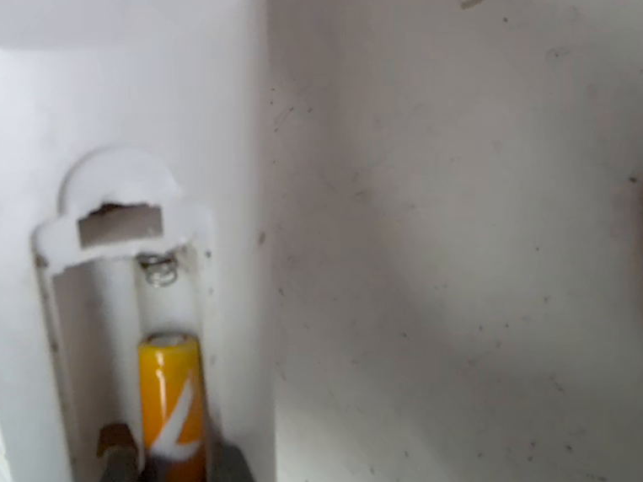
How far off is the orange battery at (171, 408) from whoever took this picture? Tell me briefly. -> 9cm from the camera.
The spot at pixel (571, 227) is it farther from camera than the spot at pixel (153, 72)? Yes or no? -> Yes
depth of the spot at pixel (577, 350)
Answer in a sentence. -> I'd estimate 19cm.
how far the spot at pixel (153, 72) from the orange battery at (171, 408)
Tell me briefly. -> Around 5cm.
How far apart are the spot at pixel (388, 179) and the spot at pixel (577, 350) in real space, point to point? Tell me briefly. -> approx 7cm
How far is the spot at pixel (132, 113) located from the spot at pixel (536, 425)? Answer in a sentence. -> That's roughly 16cm.
